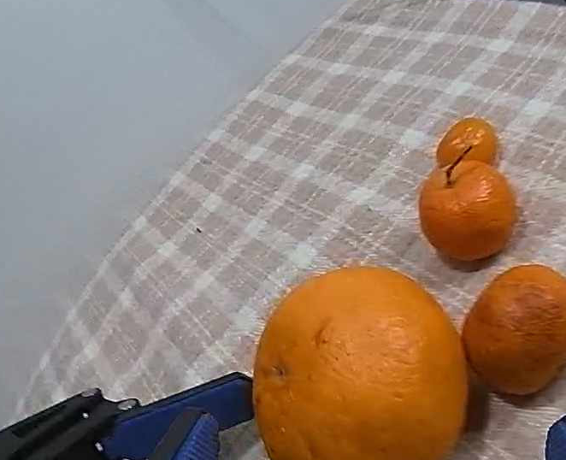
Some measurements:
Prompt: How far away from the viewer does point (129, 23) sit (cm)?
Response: Around 32 cm

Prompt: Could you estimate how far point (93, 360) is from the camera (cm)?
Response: Around 30 cm

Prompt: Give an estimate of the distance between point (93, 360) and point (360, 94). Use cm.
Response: Around 22 cm

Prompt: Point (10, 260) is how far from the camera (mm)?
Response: Around 323 mm

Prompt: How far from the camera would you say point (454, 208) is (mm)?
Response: Around 176 mm

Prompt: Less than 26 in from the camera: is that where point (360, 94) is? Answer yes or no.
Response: Yes

